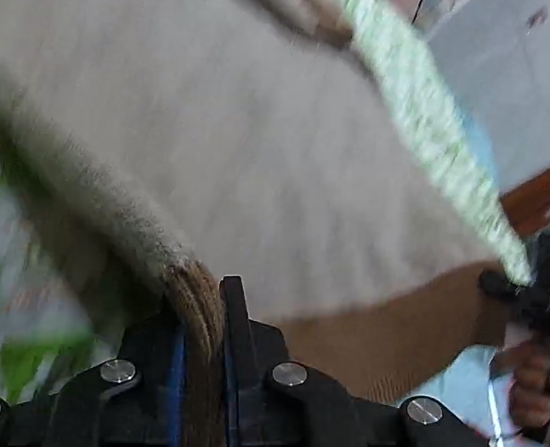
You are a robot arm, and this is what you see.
Q1. Quick one: the spot at (147, 384) nearer the lens than the spot at (48, 440)? Yes or no?
A1. No.

Q2. Between the spot at (254, 50) and the spot at (154, 349), which is further from where the shot was taken?
A2. spot at (254, 50)

Q3. Find the distance between the spot at (464, 81) and the camera. I need it in centimeters.
A3. 170.7

